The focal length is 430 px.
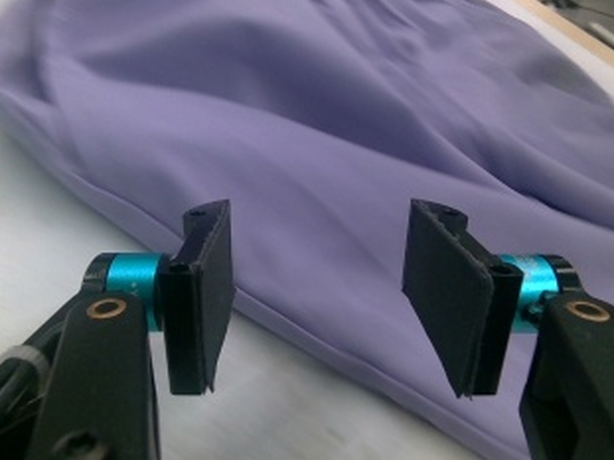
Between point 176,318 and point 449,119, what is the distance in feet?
0.613

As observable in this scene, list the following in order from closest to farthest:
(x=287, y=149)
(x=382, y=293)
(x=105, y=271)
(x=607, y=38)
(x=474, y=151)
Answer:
(x=105, y=271) < (x=382, y=293) < (x=287, y=149) < (x=474, y=151) < (x=607, y=38)

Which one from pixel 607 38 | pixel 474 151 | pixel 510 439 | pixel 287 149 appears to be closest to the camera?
pixel 510 439

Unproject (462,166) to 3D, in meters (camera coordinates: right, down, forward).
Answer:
(0.071, -0.029, 0.201)

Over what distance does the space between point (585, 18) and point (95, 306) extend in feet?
9.911

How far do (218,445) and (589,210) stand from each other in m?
0.204

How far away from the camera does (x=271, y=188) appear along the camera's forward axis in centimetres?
15.8

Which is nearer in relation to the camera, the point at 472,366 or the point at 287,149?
the point at 472,366

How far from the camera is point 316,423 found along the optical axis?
11.8 cm

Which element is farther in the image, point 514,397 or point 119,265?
point 514,397

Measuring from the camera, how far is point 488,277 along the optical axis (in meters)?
0.074

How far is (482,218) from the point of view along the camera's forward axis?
188 mm

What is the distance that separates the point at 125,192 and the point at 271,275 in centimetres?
5.2

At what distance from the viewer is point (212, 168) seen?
0.151 m

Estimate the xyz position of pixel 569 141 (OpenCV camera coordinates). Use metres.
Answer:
(0.146, -0.049, 0.246)

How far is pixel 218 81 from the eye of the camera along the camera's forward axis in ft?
0.600

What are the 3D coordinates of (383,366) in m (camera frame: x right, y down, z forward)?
(0.023, 0.041, 0.131)

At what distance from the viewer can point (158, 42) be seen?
0.173m

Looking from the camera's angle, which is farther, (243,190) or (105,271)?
(243,190)

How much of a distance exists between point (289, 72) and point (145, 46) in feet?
0.201

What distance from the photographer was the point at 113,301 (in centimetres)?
6.8

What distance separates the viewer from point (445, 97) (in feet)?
0.747

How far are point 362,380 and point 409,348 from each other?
1.7cm
